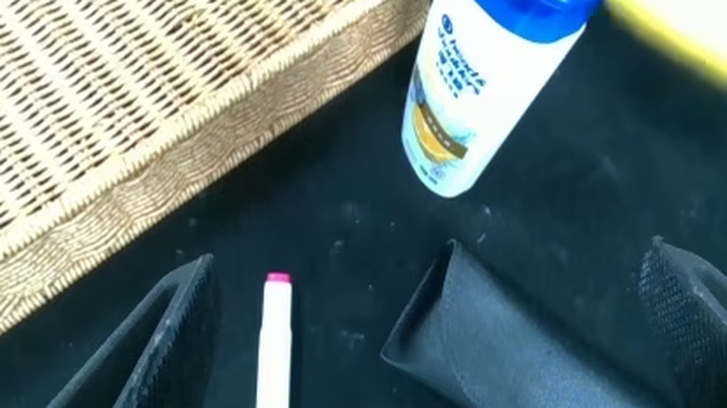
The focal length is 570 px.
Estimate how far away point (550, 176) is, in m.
0.33
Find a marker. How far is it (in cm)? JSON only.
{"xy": [273, 387], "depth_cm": 28.5}
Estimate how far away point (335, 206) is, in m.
0.32
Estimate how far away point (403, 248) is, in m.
0.32
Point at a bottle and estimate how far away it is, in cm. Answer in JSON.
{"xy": [507, 18], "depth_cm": 18.0}
